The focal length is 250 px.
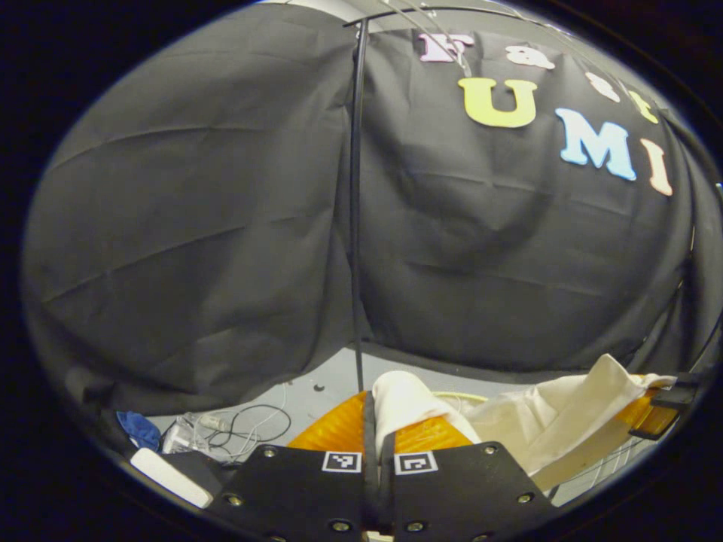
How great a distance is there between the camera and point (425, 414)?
0.10 meters

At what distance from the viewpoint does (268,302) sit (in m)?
0.88

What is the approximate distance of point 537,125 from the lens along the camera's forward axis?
51.6 centimetres

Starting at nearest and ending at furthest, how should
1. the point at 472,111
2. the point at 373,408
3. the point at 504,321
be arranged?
the point at 373,408, the point at 472,111, the point at 504,321

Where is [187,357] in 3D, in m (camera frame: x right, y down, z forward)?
(-0.662, 0.362, 0.670)

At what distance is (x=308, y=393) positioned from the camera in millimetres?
1027

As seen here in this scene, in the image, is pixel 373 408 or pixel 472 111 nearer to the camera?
pixel 373 408

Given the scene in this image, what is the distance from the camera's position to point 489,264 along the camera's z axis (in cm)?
77.0

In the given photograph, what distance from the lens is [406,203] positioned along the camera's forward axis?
85.1 cm

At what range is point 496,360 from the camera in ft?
2.87

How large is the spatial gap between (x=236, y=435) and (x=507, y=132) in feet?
6.05

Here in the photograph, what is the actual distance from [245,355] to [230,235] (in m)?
0.56

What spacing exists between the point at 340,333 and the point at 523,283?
36.00 inches

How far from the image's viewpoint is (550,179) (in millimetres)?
572

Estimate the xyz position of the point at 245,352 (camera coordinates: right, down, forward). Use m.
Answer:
(-0.486, 0.378, 0.860)

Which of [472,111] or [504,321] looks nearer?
[472,111]

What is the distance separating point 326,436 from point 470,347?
39.41 inches
